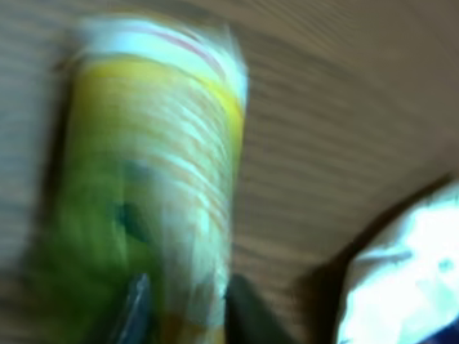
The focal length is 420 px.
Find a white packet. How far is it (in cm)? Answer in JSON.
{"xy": [424, 266], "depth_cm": 22.7}
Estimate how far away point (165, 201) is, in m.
0.112
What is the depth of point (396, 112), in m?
0.294
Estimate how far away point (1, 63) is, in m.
0.148
